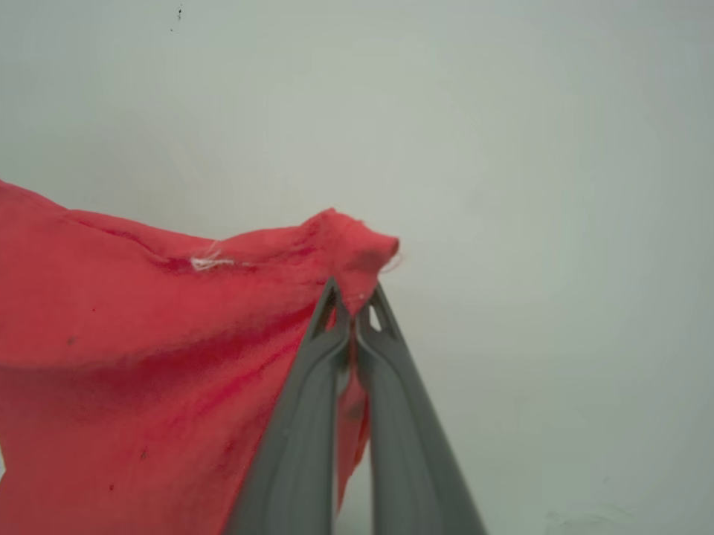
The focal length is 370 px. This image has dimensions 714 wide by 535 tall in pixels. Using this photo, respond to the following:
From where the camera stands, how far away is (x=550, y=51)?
1.326 feet

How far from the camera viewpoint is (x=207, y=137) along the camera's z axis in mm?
526

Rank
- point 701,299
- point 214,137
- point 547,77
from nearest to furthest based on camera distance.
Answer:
point 701,299, point 547,77, point 214,137

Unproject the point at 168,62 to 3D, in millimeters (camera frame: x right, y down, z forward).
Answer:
(-277, -302, 515)

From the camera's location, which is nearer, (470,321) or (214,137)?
(470,321)

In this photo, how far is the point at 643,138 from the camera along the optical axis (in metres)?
0.377

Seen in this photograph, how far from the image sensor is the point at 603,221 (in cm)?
33.6

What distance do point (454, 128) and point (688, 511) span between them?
1.700 feet

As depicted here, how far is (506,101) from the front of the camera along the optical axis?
0.415 metres

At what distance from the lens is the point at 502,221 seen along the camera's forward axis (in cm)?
35.5

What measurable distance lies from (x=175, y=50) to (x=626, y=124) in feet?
1.931

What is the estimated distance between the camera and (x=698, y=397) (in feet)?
1.178

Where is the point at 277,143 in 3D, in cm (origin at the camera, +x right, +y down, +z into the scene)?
(-11.1, -17.3, 50.0)

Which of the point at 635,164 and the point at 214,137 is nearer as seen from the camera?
the point at 635,164

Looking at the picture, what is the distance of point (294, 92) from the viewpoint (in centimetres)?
48.7

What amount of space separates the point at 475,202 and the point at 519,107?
0.141 m

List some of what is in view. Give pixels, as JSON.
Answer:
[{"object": "small loose white thread", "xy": [211, 261]}]

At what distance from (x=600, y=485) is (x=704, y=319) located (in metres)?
0.224
